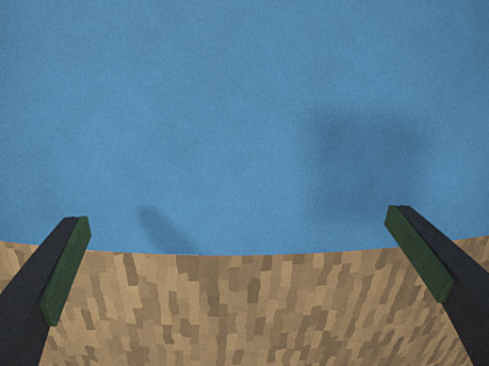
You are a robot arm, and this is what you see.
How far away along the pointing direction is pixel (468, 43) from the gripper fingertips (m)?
0.027 m
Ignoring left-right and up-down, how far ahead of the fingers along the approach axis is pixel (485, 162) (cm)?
2.5 cm
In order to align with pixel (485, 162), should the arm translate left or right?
right
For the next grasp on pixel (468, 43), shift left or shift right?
right
